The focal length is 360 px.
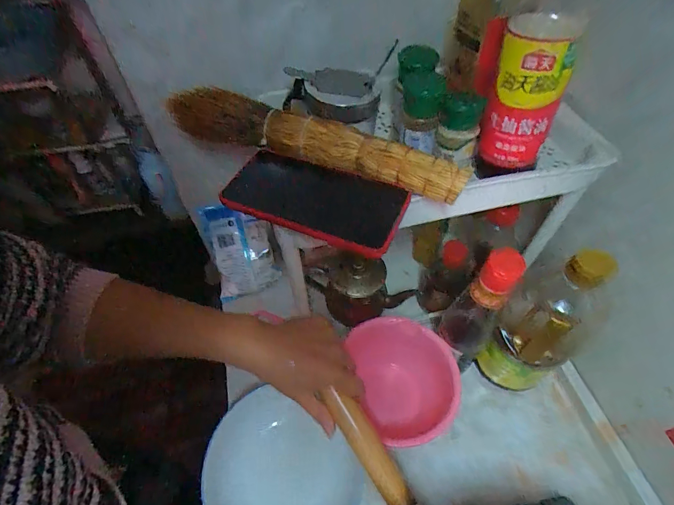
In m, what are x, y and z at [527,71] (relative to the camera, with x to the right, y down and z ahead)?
(0.160, -0.152, 0.301)

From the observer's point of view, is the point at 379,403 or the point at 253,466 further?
the point at 379,403

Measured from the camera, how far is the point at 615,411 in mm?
471

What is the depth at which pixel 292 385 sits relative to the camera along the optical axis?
0.339 metres

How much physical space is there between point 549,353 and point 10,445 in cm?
48.5

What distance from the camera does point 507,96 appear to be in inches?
12.78

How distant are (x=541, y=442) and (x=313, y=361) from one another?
37.2 centimetres

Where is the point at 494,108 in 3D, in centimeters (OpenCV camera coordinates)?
(15.0, -13.7, 34.1)

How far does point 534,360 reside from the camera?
434 mm

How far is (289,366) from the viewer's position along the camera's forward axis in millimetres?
332

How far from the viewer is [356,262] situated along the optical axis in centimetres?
49.8

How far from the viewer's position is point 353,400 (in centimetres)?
34.7

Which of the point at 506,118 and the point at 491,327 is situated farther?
the point at 491,327

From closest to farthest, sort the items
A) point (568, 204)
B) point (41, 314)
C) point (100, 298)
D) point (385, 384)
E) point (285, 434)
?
point (41, 314) < point (100, 298) < point (568, 204) < point (285, 434) < point (385, 384)

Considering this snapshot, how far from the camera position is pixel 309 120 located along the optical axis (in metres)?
0.328

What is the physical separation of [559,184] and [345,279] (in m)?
0.285

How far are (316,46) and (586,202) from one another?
39.8 centimetres

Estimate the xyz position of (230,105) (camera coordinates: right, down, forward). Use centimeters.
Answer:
(-10.5, -14.5, 35.4)

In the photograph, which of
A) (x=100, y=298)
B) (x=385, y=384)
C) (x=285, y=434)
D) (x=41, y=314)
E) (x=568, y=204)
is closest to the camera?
(x=41, y=314)

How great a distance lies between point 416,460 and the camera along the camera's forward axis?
1.599ft

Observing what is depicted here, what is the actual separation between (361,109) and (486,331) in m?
0.316

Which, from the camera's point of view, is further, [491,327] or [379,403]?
[379,403]

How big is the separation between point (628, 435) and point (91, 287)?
63.9 centimetres
